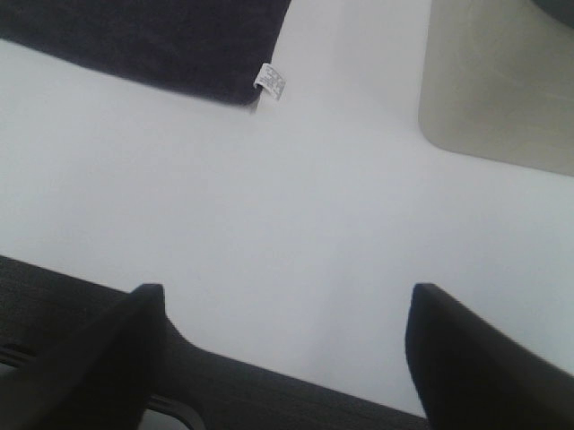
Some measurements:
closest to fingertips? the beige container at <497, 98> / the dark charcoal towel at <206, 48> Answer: beige container
